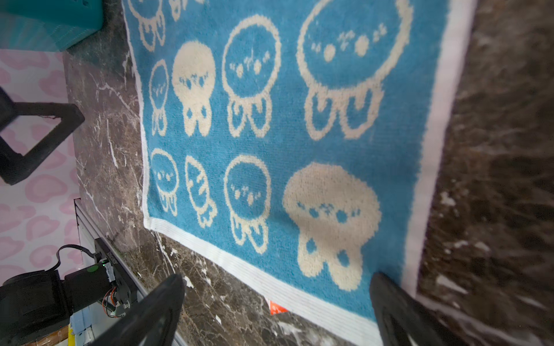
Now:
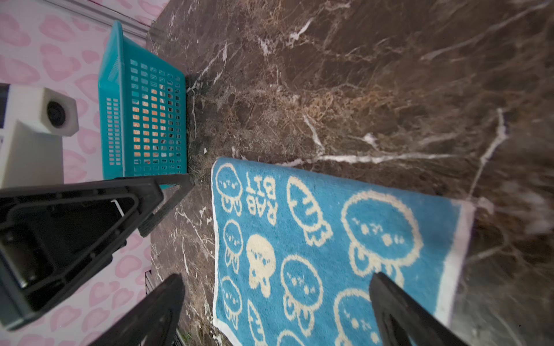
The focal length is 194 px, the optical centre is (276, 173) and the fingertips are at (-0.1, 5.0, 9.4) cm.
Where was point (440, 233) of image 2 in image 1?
out of view
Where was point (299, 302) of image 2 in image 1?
[249, 95]
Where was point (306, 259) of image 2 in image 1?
[254, 14]
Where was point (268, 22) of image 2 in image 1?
out of view
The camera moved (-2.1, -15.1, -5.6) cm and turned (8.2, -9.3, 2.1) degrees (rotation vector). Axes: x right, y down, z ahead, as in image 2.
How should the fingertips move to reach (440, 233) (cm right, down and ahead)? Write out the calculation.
Same point in image 1: out of view, so can't triangulate
Depth ≈ 11.2 cm
Right of the camera ≈ 9.5 cm
Down from the camera ≈ 3.3 cm
Offset = (right, down, depth) − fingertips = (9.5, 3.3, 11.2) − (-0.1, 5.0, 9.4) = (9.6, -1.7, 1.8) cm
Between the fingers? no
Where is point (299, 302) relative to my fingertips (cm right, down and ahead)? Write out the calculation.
Same point in image 1: (249, 95)
Lens distortion: small
Corrected for the turn = (249, 95) rotated by (-8.2, 9.3, -2.1) degrees = (279, 127)
Parallax in y = 127 − 302 = -175 px
Pixels from centre = 127 − 173 = -46 px
Depth = (focal length × move down − pixels from centre × move ahead) / parallax = (194 × (-15.1) − (-46) × (-5.6)) / (-175) = (-2929.4 − 257.6) / (-175) = -3187 / (-175) = 18.2 cm
Right of the camera ≈ 2.2 cm
Down from the camera ≈ 11.3 cm
Offset = (right, down, depth) − fingertips = (2.2, 11.3, 18.2) − (-0.1, 5.0, 9.4) = (2.3, 6.3, 8.8) cm
Between the fingers? no
